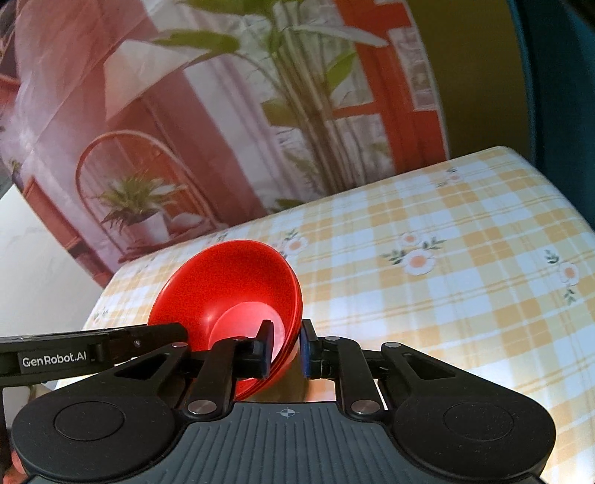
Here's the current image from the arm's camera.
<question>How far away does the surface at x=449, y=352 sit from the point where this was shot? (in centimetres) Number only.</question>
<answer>19.2</answer>
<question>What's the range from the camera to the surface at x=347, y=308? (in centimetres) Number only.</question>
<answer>27.6</answer>
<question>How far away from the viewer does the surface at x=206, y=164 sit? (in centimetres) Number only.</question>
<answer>52.5</answer>
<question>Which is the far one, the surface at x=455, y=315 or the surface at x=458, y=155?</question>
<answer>surface at x=458, y=155</answer>
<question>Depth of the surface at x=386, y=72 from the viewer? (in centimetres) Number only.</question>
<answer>33.8</answer>
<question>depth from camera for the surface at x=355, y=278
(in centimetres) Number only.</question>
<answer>29.8</answer>
